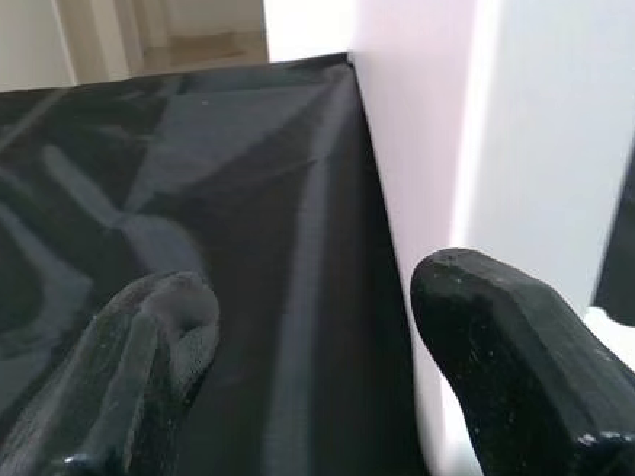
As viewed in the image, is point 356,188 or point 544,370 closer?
point 544,370

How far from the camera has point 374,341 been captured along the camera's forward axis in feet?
0.844

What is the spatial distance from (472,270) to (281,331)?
182 mm

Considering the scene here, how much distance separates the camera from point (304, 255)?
0.313 meters

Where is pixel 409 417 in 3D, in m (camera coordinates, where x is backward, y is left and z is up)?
(-0.223, -0.033, -0.065)

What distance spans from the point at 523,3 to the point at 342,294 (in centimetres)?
17.9

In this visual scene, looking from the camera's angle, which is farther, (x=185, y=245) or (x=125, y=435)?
(x=185, y=245)

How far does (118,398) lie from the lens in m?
0.064

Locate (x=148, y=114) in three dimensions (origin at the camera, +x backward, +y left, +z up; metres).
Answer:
(-0.512, 0.151, 0.111)

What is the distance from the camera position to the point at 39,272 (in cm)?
30.9

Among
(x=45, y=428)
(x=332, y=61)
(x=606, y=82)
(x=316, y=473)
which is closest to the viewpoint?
(x=45, y=428)

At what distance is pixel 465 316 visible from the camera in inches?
3.46

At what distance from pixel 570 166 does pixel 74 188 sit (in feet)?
1.109

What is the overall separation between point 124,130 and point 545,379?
46.8cm

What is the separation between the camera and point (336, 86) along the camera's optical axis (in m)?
0.525

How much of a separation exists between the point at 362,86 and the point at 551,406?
16.88 inches

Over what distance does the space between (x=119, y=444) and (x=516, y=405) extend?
4.7cm

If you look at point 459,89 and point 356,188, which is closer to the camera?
point 459,89

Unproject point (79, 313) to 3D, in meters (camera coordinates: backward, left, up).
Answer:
(-0.279, 0.115, -0.037)

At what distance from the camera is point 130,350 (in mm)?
72

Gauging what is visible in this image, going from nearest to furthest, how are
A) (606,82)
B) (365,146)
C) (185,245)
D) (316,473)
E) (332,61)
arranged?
(606,82), (316,473), (185,245), (365,146), (332,61)

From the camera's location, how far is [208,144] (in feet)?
1.459

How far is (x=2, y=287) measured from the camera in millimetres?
301
